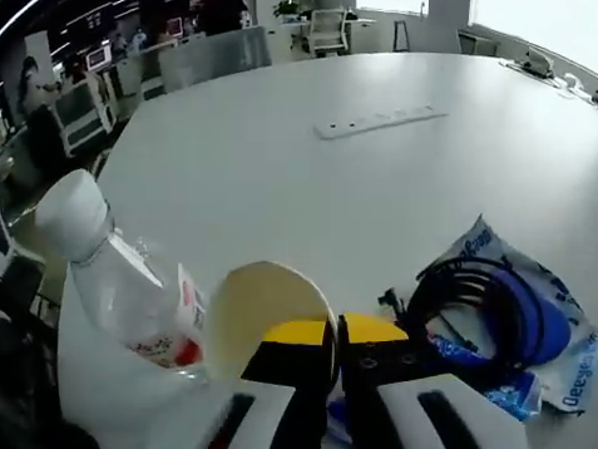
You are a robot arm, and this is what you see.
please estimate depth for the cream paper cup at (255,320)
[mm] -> 116
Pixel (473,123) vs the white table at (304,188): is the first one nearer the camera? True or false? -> false
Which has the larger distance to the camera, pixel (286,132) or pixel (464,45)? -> pixel (464,45)
